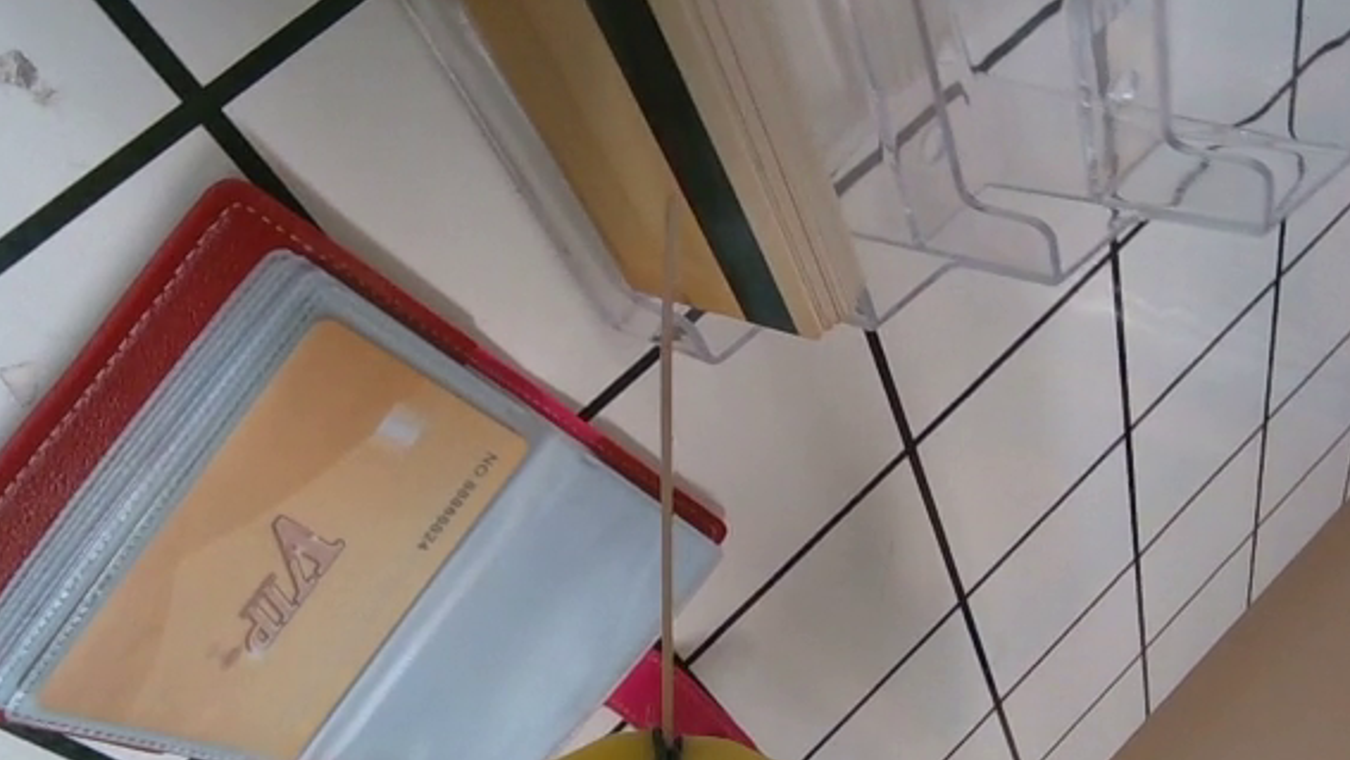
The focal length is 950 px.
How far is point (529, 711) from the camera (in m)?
0.234
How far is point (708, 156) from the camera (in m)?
0.145
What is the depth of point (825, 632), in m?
0.321
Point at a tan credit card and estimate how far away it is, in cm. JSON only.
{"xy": [355, 472], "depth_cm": 17.7}
